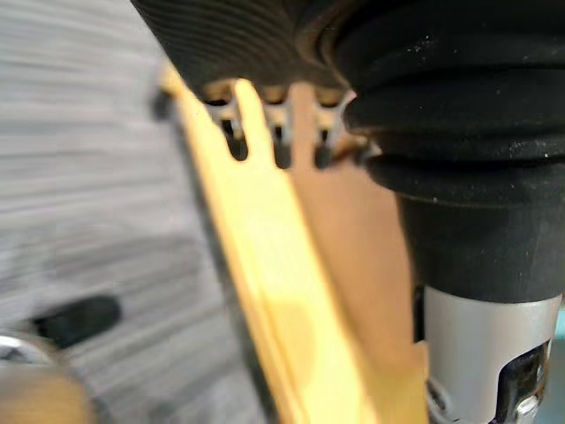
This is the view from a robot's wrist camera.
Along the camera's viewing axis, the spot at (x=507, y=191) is 0.049 meters out.
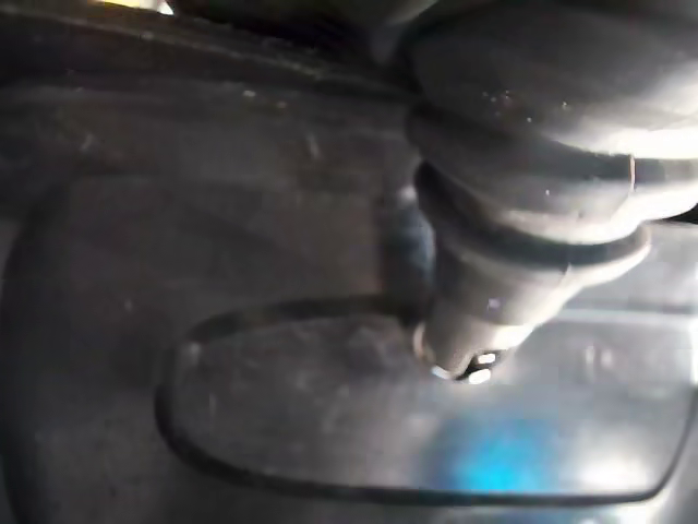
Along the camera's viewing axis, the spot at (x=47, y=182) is 0.098 meters out.
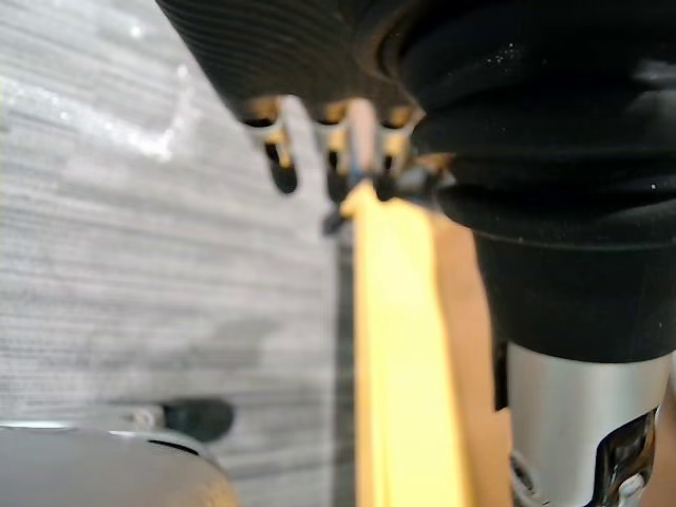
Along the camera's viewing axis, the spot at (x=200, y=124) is 0.682 meters out.
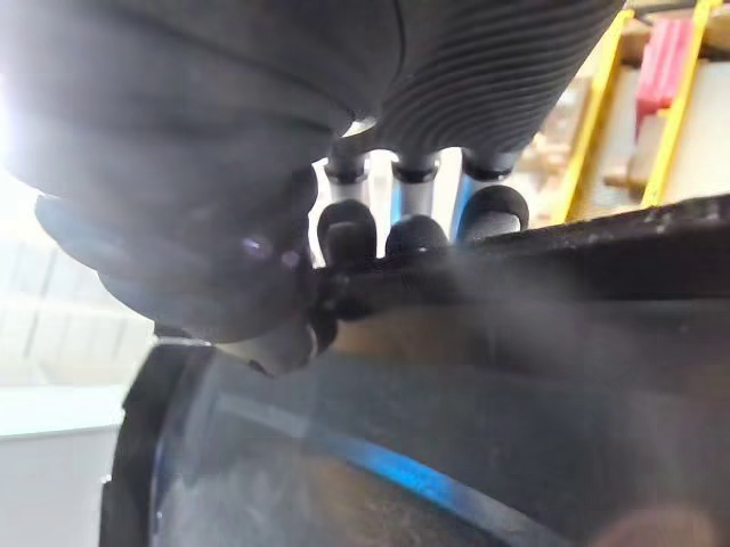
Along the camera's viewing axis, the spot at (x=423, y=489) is 0.077 meters out.
